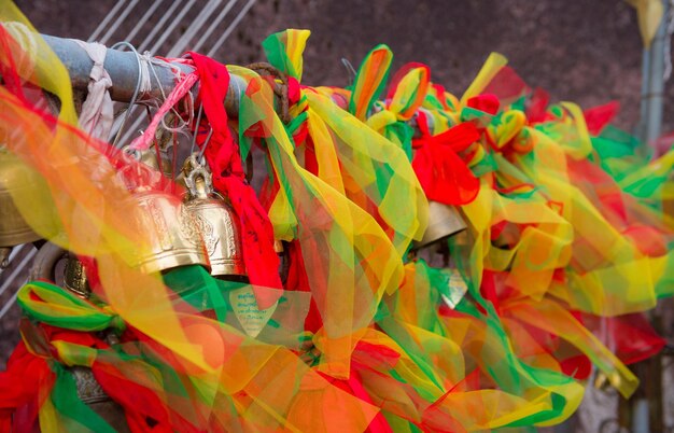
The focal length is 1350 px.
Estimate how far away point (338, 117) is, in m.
1.81
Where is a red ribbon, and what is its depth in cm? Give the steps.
Pixel: (236, 181)
Edges: (199, 54), (272, 304)
Apparent size = √((272 − 199)² + (304 − 54)²) = 260 px
True size ≈ 32.5 cm
Distance from the camera = focal length × true size ÷ apparent size = 1350 × 32.5 ÷ 260 = 168.8 cm
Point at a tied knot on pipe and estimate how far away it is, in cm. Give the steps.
Pixel: (97, 94)
Edges: (95, 42), (100, 139)
Apparent size = √((100 − 95)² + (139 − 42)²) = 97 px
True size ≈ 11.3 cm
Distance from the camera = focal length × true size ÷ apparent size = 1350 × 11.3 ÷ 97 = 157.3 cm
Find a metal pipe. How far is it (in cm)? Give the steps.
Pixel: (128, 73)
Edges: (44, 39), (238, 99)
Apparent size = √((238 − 44)² + (99 − 39)²) = 203 px
True size ≈ 24.1 cm
Distance from the camera = focal length × true size ÷ apparent size = 1350 × 24.1 ÷ 203 = 160.3 cm
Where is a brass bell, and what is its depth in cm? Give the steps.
Pixel: (213, 221)
Edges: (190, 156), (235, 275)
Apparent size = √((235 − 190)² + (275 − 156)²) = 127 px
True size ≈ 15.6 cm
Distance from the camera = focal length × true size ÷ apparent size = 1350 × 15.6 ÷ 127 = 165.8 cm
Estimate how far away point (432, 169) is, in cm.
201.1
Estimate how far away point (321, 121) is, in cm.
179.8
